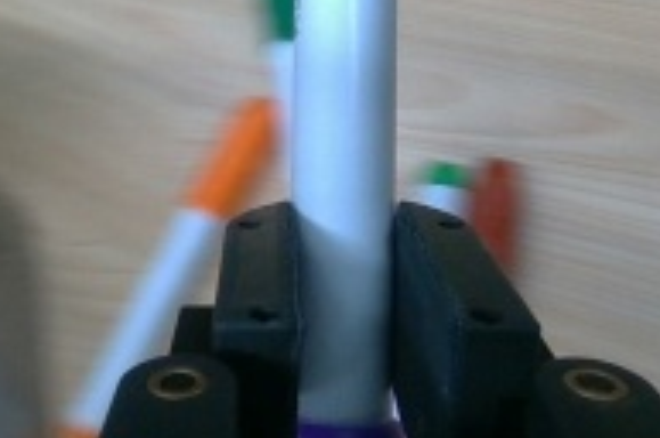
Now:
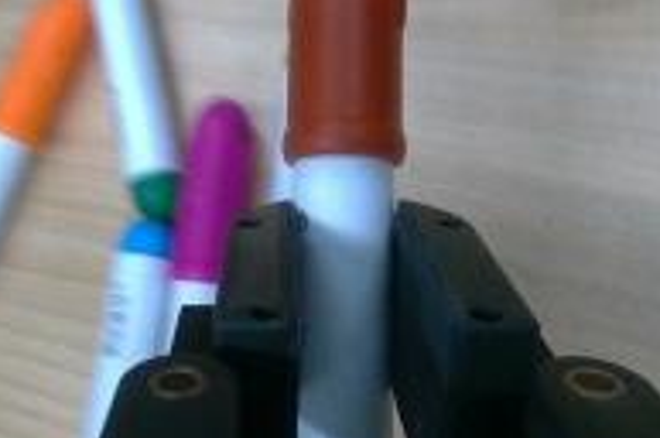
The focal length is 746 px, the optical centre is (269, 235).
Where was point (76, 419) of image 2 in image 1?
out of view
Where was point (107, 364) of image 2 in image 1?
hidden
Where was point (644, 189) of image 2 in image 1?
out of view
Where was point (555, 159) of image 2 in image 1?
[659, 273]
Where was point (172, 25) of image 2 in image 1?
hidden
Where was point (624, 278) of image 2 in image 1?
out of view
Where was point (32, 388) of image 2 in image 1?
hidden
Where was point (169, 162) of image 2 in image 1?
hidden
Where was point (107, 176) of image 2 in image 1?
hidden
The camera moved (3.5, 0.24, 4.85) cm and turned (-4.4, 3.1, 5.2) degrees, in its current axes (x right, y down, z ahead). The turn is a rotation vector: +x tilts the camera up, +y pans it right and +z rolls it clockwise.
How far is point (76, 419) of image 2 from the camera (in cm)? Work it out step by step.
Same point in image 1: out of view, so can't triangulate
Depth ≈ 19.2 cm
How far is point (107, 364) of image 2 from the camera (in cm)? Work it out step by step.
Same point in image 1: hidden, so can't triangulate
Depth ≈ 17.9 cm
